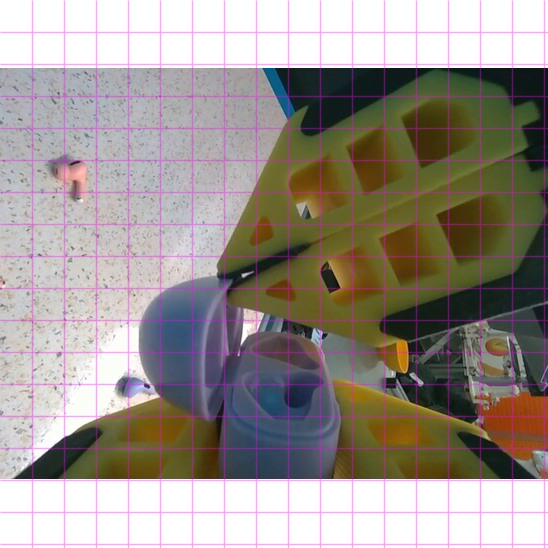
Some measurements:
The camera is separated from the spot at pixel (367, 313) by 66 millimetres.
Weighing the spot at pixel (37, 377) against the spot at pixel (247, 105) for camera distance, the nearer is the spot at pixel (37, 377).
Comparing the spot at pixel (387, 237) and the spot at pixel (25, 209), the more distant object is the spot at pixel (25, 209).
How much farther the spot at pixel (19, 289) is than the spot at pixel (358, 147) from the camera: 159 millimetres.
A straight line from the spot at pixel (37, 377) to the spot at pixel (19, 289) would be 61 millimetres long.
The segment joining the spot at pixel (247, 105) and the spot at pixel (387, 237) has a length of 501 millimetres.
